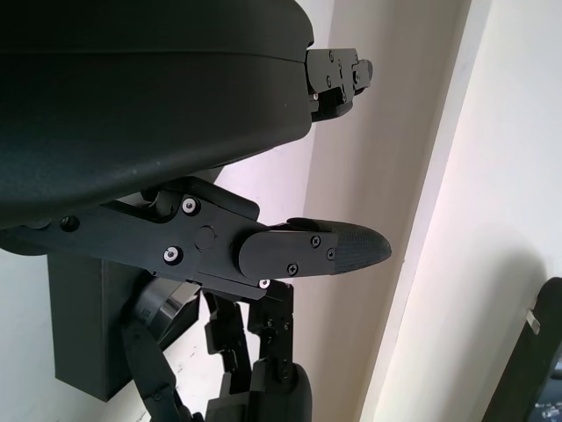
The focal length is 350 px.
the spot at pixel (x=471, y=28) depth (cm) = 52
distance from camera to the spot at pixel (x=518, y=179) (cm) = 64
the spot at pixel (x=515, y=242) z distance from camera (cm) = 67
farther from viewpoint the spot at pixel (x=511, y=129) vs the spot at pixel (x=428, y=302) = spot at pixel (x=428, y=302)
